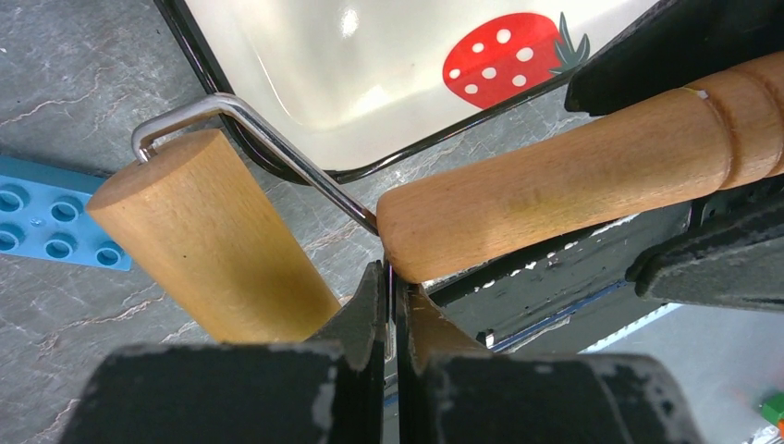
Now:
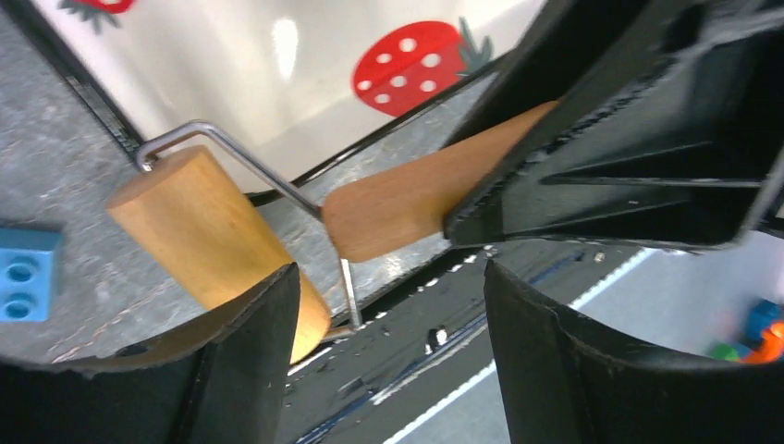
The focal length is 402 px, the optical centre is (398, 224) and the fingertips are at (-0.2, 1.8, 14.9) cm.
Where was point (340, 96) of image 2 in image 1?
[429, 83]
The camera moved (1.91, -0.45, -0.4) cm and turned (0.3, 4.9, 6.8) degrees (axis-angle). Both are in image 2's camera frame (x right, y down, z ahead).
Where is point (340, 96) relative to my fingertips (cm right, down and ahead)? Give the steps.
In image 1: (429, 83)
Lens distortion: small
Without the rotation = (429, 83) rotated by (-0.3, -4.9, -6.8) degrees = (378, 85)
Parallax in x = 378 - 340 = 38 px
Pixels from centre = 378 - 398 = -20 px
Depth = (focal length × move right - pixels from centre × move ahead) / parallax = (402 × 1.91 - (-20) × (-0.4)) / 38 = (767.82 - 8) / 38 = 759.82 / 38 = 20.0 cm
Right of the camera = (x - centre x) × depth / focal length = (340 - 398) × 20.0 / 402 = -2.9 cm
Down from the camera = (y - centre y) × depth / focal length = (96 - 224) × 20.0 / 402 = -6.4 cm
From the fingertips = (right, down, depth) - fingertips = (-2.9, -6.4, 20.0) - (-0.2, 1.8, 14.9) = (-2.7, -8.2, 5.1) cm
Would the fingertips close on that exact spot? no
